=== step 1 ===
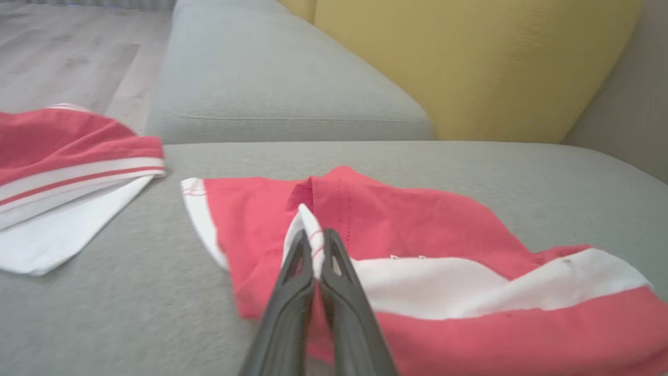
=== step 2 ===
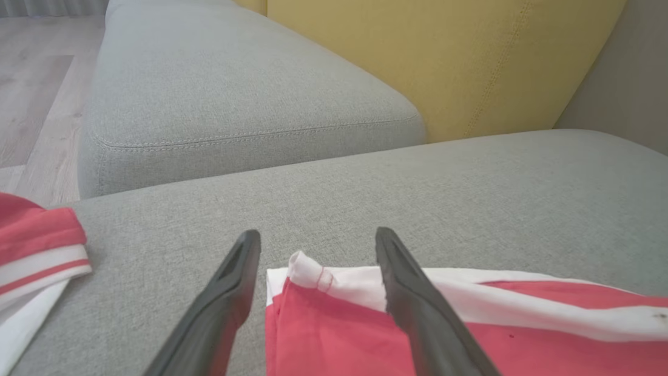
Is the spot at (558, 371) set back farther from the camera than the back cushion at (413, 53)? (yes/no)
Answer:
no
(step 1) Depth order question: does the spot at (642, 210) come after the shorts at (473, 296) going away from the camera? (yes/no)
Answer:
yes
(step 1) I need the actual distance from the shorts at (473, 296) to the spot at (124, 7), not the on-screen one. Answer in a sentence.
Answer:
The estimated distance from the spot at (124, 7) to the shorts at (473, 296) is 3.710 metres.
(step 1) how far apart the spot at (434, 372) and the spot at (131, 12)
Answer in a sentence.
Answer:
The real-world distance between the spot at (434, 372) and the spot at (131, 12) is approximately 3.544 metres.
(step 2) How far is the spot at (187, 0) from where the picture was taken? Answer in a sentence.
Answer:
The picture puts the spot at (187, 0) at a depth of 1.142 metres.
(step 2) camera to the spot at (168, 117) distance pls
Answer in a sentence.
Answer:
From the lens, the spot at (168, 117) is about 0.371 metres away.
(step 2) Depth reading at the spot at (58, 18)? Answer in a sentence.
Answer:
Looking through the camera, the spot at (58, 18) is about 2.314 metres away.
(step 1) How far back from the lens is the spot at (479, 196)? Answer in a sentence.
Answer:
The spot at (479, 196) appears at a camera distance of 0.309 metres.
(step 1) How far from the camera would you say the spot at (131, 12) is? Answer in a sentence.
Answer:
In camera coordinates, the spot at (131, 12) has a depth of 2.625 metres.
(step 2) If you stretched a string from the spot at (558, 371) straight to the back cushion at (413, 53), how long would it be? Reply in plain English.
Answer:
Straight-line distance, the spot at (558, 371) to the back cushion at (413, 53): 0.614 metres.
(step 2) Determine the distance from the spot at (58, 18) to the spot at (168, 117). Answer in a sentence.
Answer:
A straight line from the spot at (58, 18) to the spot at (168, 117) would be 3.128 metres long.
